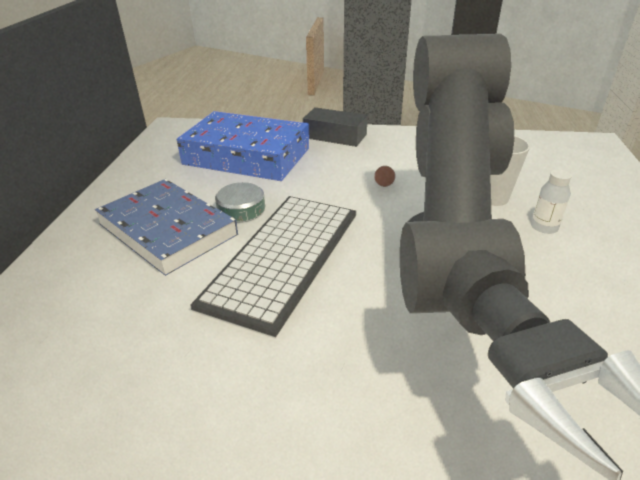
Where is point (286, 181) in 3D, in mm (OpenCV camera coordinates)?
(-65, -114, 942)

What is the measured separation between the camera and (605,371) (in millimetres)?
362

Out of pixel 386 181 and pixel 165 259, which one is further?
pixel 386 181

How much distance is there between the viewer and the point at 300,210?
2.716ft

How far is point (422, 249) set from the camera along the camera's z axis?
468 mm

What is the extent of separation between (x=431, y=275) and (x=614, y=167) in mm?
715

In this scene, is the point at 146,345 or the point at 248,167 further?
the point at 248,167

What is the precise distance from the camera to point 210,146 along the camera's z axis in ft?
3.122

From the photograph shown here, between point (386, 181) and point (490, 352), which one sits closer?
point (490, 352)

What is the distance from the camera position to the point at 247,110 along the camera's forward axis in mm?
3270

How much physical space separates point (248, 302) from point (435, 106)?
0.349 m

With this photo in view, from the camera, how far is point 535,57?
3.160 meters

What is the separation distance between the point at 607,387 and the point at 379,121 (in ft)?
9.004

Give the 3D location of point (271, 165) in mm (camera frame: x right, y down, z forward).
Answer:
(-93, -143, 928)

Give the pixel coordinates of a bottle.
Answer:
(552, 202)

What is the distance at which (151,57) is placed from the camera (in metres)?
4.197

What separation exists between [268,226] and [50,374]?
370mm

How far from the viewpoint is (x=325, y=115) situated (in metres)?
1.078

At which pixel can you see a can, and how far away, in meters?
[241, 201], 0.820 meters
